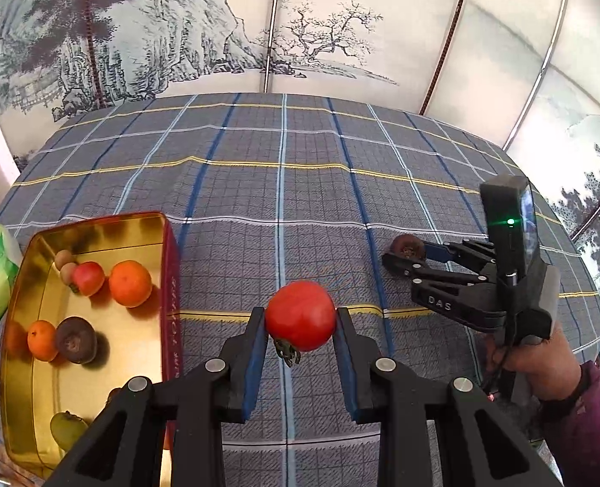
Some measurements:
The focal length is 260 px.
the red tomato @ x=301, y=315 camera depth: 0.100 meters
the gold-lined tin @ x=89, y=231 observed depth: 0.201 meters
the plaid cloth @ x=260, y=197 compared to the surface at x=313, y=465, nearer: the surface at x=313, y=465
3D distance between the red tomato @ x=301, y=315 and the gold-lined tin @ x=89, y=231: 0.237 meters
